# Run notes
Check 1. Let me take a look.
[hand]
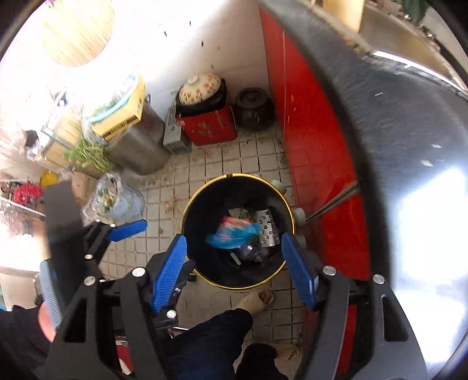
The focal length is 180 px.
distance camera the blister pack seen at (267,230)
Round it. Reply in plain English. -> Estimated at 22 inches.
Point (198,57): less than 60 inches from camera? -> yes
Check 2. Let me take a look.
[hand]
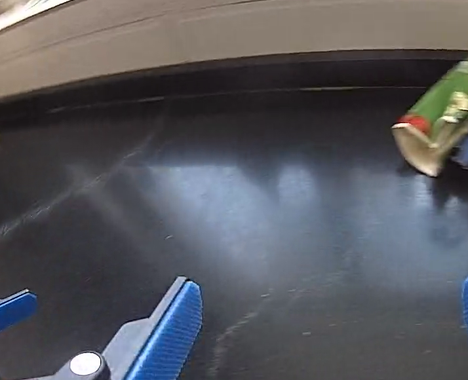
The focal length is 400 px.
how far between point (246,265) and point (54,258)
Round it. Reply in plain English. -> Approximately 10 inches.
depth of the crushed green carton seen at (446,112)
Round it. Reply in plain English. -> The depth is 12 inches.
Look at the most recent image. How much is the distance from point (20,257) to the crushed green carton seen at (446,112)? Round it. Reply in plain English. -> Close to 20 inches.
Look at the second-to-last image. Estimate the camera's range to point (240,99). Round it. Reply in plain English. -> 33 inches, roughly.
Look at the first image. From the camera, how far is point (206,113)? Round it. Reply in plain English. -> Its depth is about 30 inches.
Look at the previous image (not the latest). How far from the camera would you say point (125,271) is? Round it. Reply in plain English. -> Roughly 36 inches from the viewpoint.
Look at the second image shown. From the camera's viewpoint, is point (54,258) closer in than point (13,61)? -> yes
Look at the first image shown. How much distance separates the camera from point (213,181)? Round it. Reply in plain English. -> 15 inches or so.
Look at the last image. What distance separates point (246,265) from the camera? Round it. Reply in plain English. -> 14 inches or so.
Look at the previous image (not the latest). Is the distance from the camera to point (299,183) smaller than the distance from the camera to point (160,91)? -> yes
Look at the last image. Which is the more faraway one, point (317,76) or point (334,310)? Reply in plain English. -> Point (317,76) is deeper.
